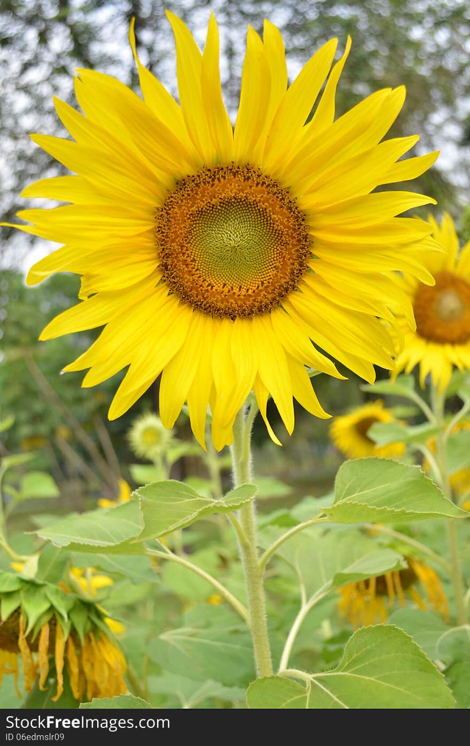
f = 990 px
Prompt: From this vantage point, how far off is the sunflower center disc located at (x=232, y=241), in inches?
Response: Roughly 24.8 inches

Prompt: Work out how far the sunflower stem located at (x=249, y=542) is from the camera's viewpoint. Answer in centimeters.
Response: Roughly 60.4 centimeters

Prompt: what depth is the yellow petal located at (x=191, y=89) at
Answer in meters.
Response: Roughly 0.555 meters

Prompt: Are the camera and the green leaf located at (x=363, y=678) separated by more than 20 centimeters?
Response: Yes

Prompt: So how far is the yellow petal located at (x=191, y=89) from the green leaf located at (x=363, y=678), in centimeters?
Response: Roughly 34.2 centimeters

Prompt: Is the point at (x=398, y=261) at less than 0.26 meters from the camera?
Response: No

